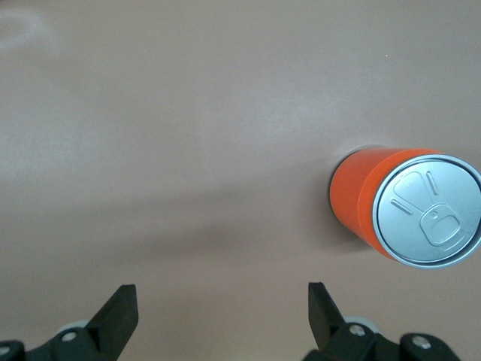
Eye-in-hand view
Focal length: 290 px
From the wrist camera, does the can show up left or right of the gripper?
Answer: right
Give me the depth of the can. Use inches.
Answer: 16.1 inches
